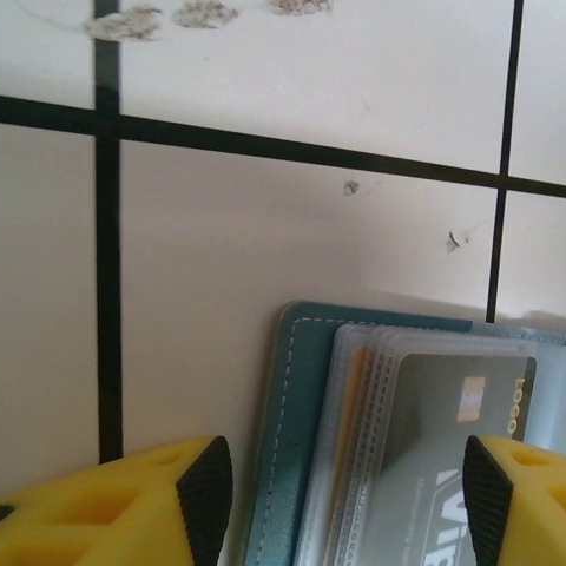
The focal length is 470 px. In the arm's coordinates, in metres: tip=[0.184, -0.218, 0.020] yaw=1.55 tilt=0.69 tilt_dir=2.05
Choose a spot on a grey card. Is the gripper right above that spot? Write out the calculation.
Grey card: at (454, 442)
Where the gripper would land: (345, 454)
Gap right in the image ≈ 0.028 m
Gap up in the image ≈ -0.004 m
Image right, in the arm's axes = (cos(yaw), sin(yaw)) = (cos(1.55), sin(1.55)) = (0.021, 1.000)
Image up, in the arm's axes = (-sin(yaw), cos(yaw)) = (-1.000, 0.021)
Move = gap right × image right + gap up × image up = 0.028 × (0.021, 1.000) + (-0.004) × (-1.000, 0.021) = (0.005, 0.028) m
New position = tip + move = (0.184, -0.218) + (0.005, 0.028) = (0.189, -0.190) m
Length of the move = √(0.005² + 0.028²) = 0.028 m
Lined up (within 0.02 m)? 0.028 ≥ 0.02, so no
